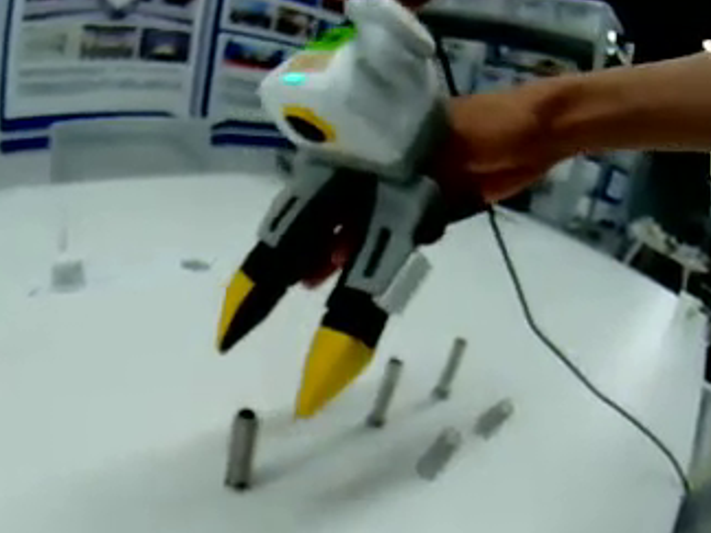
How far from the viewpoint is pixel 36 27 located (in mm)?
1476

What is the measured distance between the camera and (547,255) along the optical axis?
4.062 feet

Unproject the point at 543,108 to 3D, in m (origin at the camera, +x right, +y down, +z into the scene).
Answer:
(0.109, -0.094, 0.243)

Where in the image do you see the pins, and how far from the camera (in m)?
[242, 448], 0.244 m

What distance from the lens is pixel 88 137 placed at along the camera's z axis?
3.079 ft

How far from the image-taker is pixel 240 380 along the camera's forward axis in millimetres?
366

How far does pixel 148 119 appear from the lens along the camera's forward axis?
1040mm

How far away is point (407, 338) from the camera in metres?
0.512

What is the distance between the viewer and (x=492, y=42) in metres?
2.843

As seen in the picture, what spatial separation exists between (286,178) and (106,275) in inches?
30.91

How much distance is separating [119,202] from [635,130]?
2.726 ft

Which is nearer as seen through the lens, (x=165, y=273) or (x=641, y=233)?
(x=165, y=273)

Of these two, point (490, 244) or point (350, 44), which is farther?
point (490, 244)

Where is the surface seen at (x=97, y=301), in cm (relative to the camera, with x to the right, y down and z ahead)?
(-26.7, 2.8, 43.4)

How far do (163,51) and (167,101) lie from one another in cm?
26.7

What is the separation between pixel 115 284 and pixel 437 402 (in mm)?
370

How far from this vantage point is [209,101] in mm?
2250

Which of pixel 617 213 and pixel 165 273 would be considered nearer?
pixel 165 273
